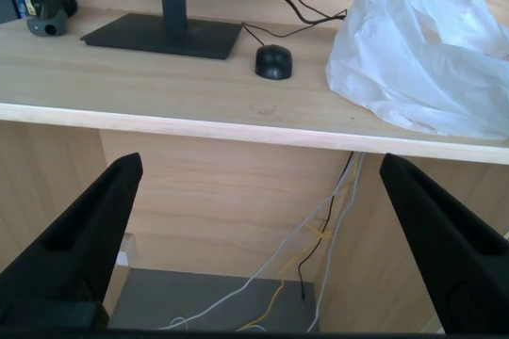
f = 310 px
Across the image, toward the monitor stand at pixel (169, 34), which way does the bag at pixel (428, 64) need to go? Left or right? left
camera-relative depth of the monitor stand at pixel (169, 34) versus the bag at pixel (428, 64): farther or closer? farther
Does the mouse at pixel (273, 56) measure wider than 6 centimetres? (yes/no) No.
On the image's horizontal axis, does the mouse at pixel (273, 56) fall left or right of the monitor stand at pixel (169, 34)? right
